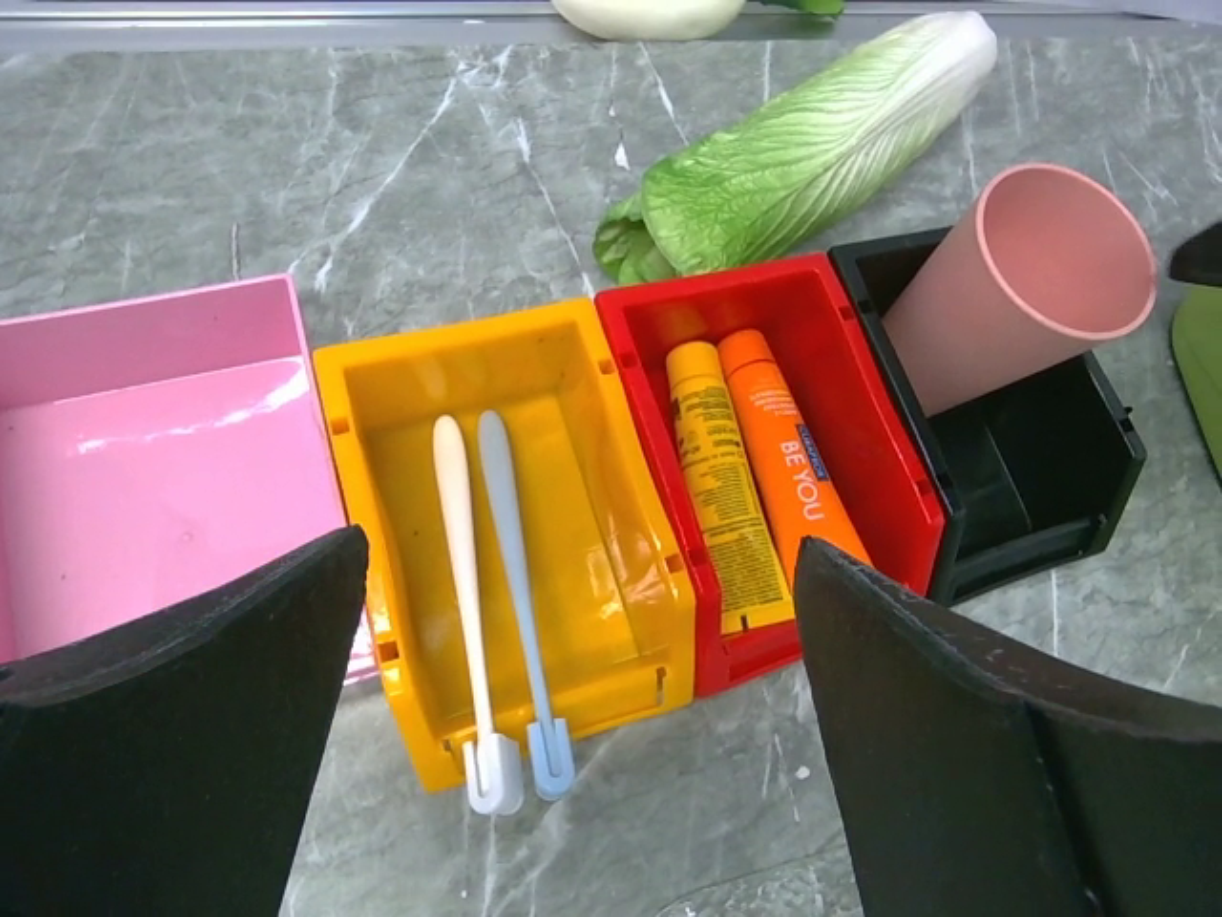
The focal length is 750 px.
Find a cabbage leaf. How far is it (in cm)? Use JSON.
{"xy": [821, 153], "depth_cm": 38.4}
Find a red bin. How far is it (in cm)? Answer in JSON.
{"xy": [888, 440], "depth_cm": 33.7}
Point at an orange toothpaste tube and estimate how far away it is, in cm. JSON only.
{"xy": [785, 451], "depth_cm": 36.5}
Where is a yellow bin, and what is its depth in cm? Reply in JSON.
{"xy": [621, 411], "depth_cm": 31.6}
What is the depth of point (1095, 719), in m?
0.063
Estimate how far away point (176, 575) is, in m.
0.332
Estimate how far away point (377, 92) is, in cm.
43.5
